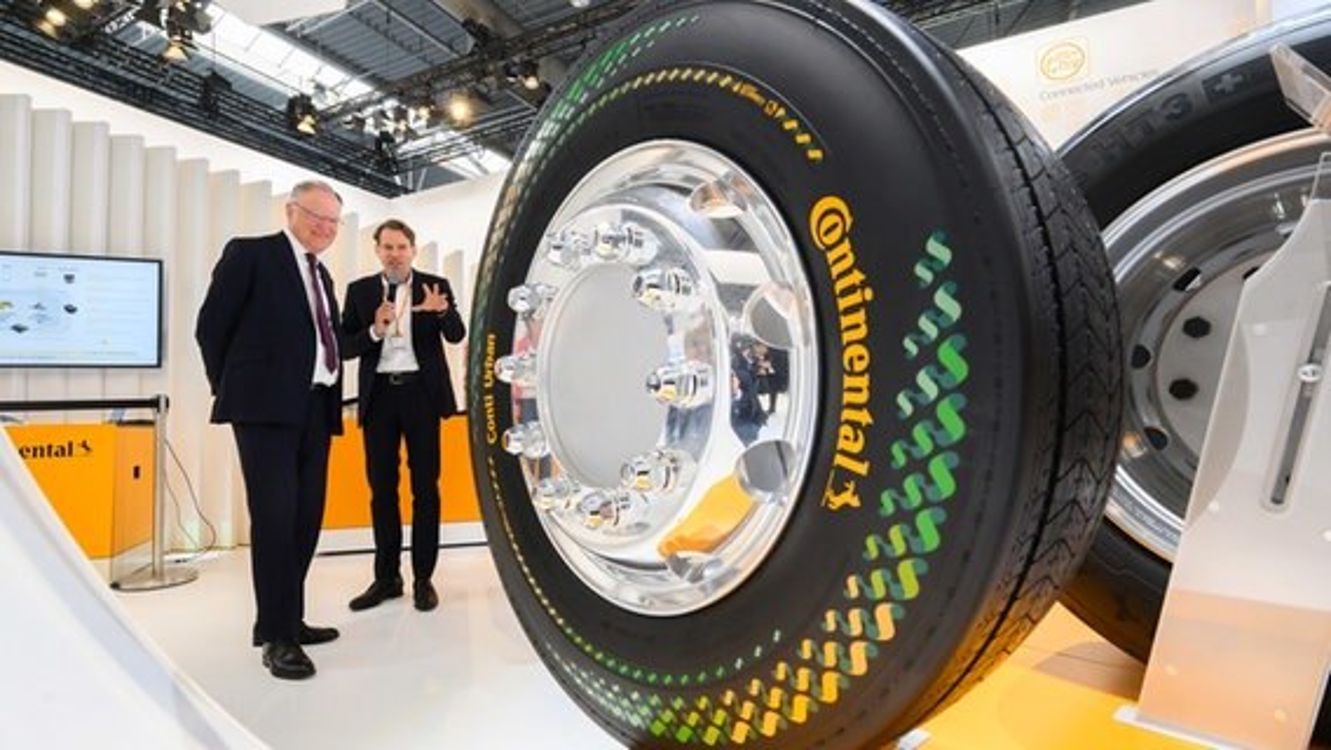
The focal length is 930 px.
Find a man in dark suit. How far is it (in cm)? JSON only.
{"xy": [280, 406], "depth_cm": 310.6}
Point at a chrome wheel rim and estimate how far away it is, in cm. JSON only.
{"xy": [664, 376], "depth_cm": 106.8}
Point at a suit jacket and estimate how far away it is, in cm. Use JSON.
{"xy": [263, 333], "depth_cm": 318.3}
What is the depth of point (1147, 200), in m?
1.538
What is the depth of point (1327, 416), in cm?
128.5
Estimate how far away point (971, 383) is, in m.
0.961
